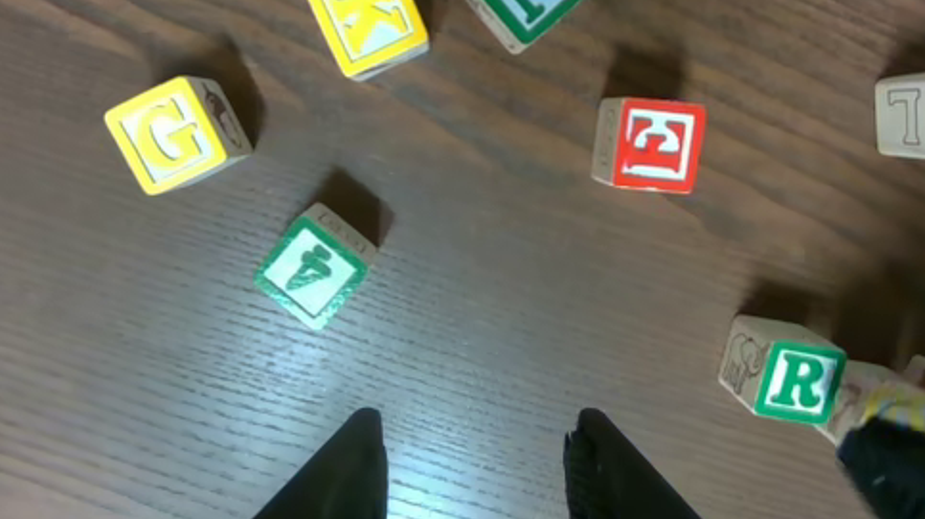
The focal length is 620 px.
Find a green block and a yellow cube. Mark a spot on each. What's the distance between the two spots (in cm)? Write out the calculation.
Green block: pixel (805, 366), depth ≈ 22.7 cm
Yellow cube: pixel (175, 129), depth ≈ 19.9 cm
Difference in the image plane ≈ 23.3 cm
Depth difference = 22.7 - 19.9 = 2.8 cm
Total distance = √(difference in the image plane² + depth difference²) = √(23.3² + 2.8²) = 23.5 cm
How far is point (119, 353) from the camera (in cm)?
24.2
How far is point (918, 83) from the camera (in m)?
0.218
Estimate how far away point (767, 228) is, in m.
0.248
